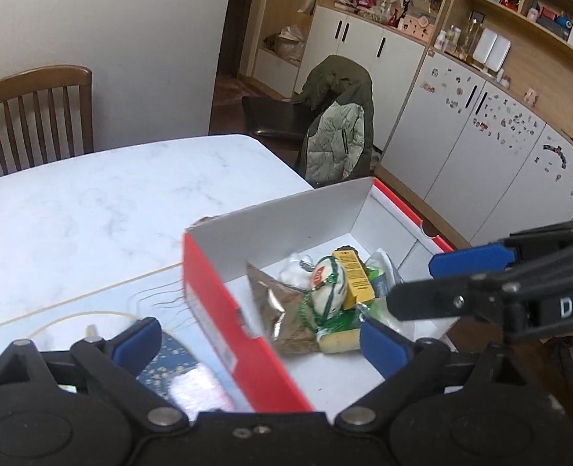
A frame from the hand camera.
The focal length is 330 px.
Please report the distance between the lens and the surface at [276, 194]. (in centimetres) -> 53.8 centimetres
Compute the depth of the surface at [306, 88] in camera coordinates. (in centimetres) -> 163.8 centimetres
Checking: how far is the surface at [0, 296] from my camera right now in centimetres? -> 27.6 centimetres
How far does the surface at [346, 163] lie from the point of view of this shot in centimetres? -> 143.3 centimetres
Of the surface at [148, 48] and the surface at [446, 224], which lies nearer to the camera? -> The surface at [148, 48]
Where along the depth axis is the surface at [45, 282], counting from the camera in centimetres? -> 31.2 centimetres
